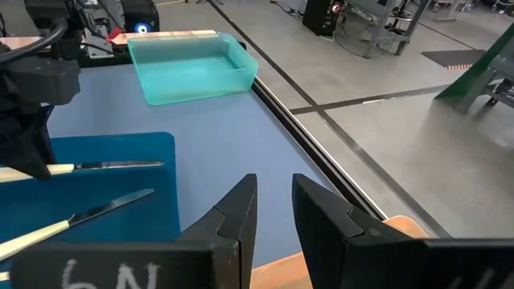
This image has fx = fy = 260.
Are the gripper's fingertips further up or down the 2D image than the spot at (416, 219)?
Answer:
up
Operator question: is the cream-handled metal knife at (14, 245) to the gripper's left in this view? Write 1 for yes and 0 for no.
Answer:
1
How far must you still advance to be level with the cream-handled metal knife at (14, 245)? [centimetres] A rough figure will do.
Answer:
14 centimetres
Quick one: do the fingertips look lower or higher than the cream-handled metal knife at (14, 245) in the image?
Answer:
higher
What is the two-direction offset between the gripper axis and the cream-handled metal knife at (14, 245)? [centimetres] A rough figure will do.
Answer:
left: 28 centimetres / down: 16 centimetres
